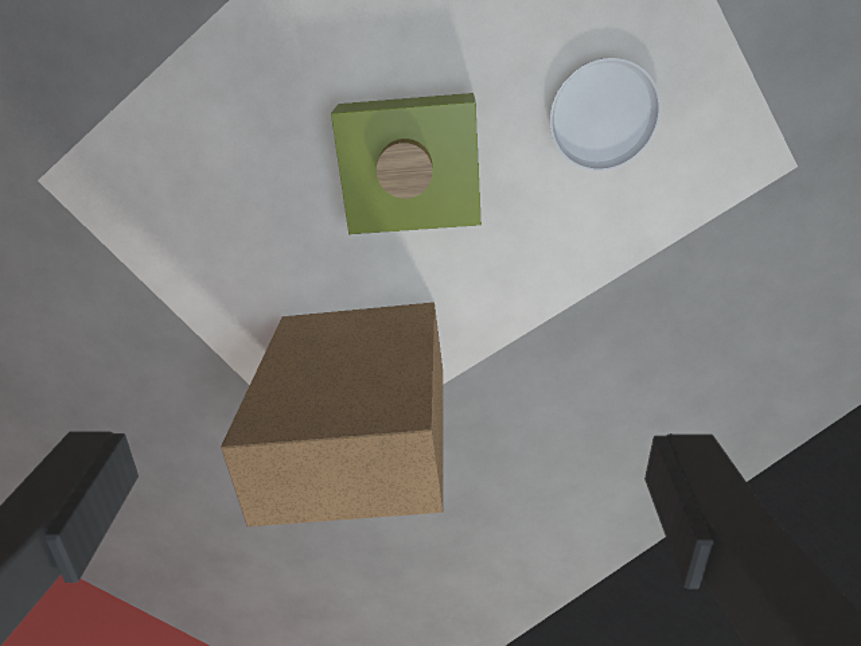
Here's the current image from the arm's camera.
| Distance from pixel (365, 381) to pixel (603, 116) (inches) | 9 inches |
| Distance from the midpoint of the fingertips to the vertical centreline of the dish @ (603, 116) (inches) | 4 inches |
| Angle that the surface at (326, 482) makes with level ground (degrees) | 0 deg |
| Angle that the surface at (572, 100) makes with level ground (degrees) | 0 deg |
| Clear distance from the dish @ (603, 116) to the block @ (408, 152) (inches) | 2 inches |
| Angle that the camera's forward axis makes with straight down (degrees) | 28 deg |
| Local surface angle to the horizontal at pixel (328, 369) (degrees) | 90 deg |
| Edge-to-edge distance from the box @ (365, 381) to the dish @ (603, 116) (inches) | 5 inches |
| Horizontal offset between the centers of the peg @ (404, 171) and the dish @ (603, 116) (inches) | 5 inches |
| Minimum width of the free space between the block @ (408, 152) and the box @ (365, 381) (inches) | 3 inches |
